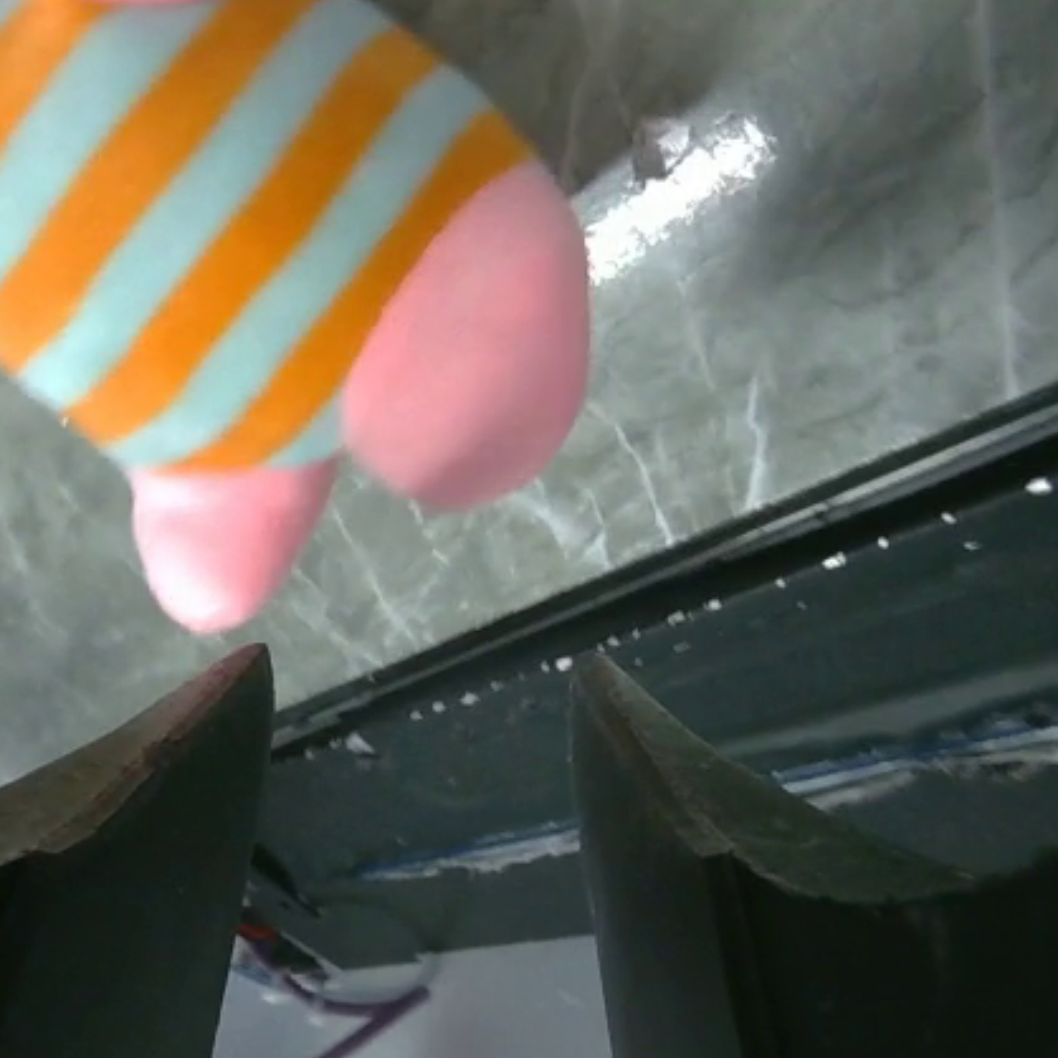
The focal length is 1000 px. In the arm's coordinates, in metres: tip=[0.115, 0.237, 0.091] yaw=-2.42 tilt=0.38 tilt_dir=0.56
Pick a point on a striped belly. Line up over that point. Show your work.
Striped belly: pixel (193, 218)
Where the gripper would land: (580, 371)
Offset right in the image ≈ -0.037 m
Offset up in the image ≈ 0.058 m
Image right, in the arm's axes = (cos(yaw), sin(yaw)) = (cos(-2.42), sin(-2.42)) = (-0.751, -0.661)
Image up, in the arm's axes = (-sin(yaw), cos(yaw)) = (0.661, -0.751)
Move = offset right × image right + offset up × image up = -0.037 × (-0.751, -0.661) + 0.058 × (0.661, -0.751) = (0.066, -0.019) m
Target = tip + move = (0.115, 0.237) + (0.066, -0.019) = (0.181, 0.218) m
Distance to move = √(0.066² + (-0.019)²) = 0.069 m
Lined up before moving (within 0.02 m)? 0.069 ≥ 0.02, so no
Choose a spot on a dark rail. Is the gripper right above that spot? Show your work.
Dark rail: pixel (813, 588)
Where the gripper would land: (580, 371)
Offset right in the image ≈ 0.057 m
Offset up in the image ≈ -0.042 m
Image right, in the arm's axes = (cos(yaw), sin(yaw)) = (cos(-2.42), sin(-2.42)) = (-0.751, -0.661)
Image up, in the arm's axes = (-sin(yaw), cos(yaw)) = (0.661, -0.751)
Move = offset right × image right + offset up × image up = 0.057 × (-0.751, -0.661) + (-0.042) × (0.661, -0.751) = (-0.071, -0.006) m
Target = tip + move = (0.115, 0.237) + (-0.071, -0.006) = (0.044, 0.231) m
Distance to move = √((-0.071)² + (-0.006)²) = 0.071 m
Lined up (within 0.02 m)? 0.071 ≥ 0.02, so no
